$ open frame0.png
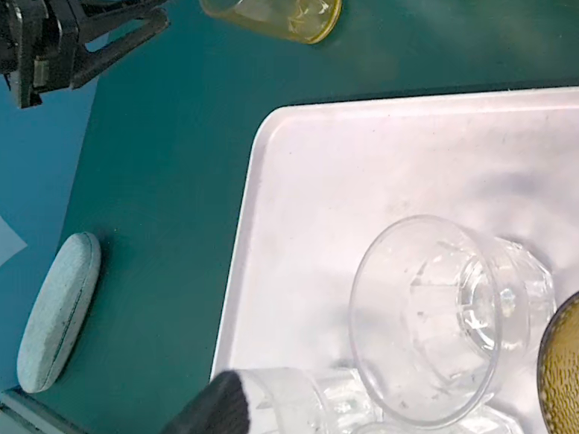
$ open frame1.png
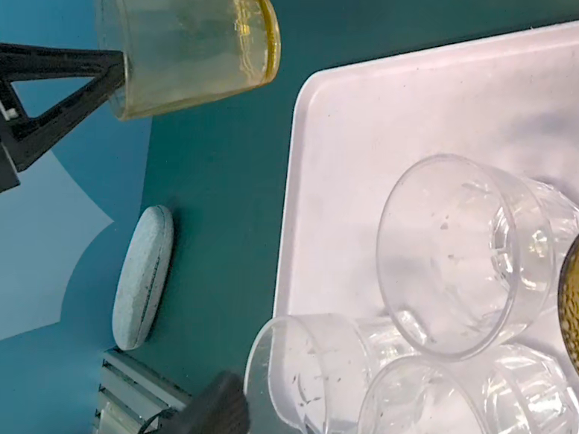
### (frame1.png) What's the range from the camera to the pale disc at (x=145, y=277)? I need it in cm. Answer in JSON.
{"value_cm": 68.0}

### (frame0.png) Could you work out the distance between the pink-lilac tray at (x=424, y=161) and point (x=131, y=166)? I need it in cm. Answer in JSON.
{"value_cm": 41.9}

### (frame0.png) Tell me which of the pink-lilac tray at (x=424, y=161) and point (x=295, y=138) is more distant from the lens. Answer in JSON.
{"value": "point (x=295, y=138)"}

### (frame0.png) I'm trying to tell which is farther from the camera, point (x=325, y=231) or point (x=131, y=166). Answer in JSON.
{"value": "point (x=131, y=166)"}

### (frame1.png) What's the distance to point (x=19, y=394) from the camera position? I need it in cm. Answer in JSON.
{"value_cm": 80.7}

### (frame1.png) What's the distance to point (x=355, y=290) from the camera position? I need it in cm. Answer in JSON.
{"value_cm": 40.9}

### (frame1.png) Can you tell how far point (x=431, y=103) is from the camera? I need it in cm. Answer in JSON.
{"value_cm": 34.4}

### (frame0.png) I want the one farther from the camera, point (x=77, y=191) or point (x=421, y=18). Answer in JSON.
{"value": "point (x=77, y=191)"}

